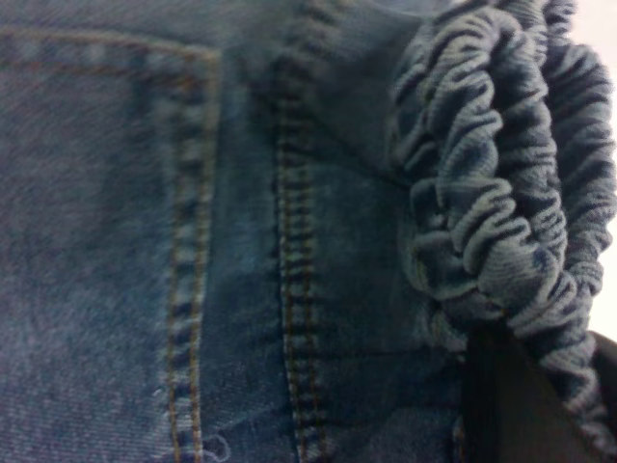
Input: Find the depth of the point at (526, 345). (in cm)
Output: 11.0 centimetres.
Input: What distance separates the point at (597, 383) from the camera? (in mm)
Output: 102 millimetres.
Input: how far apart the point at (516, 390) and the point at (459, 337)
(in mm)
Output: 20 millimetres.
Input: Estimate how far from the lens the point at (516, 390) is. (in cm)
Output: 9.9 centimetres.
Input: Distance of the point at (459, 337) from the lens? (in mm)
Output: 117 millimetres.
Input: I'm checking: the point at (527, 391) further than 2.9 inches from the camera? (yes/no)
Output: Yes.
